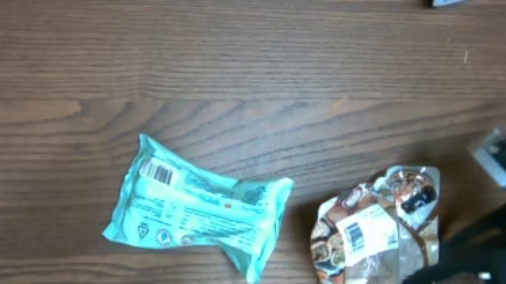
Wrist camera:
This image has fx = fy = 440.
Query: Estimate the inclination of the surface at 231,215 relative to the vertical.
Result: 78 deg
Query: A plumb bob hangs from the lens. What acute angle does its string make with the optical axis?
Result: 13 deg
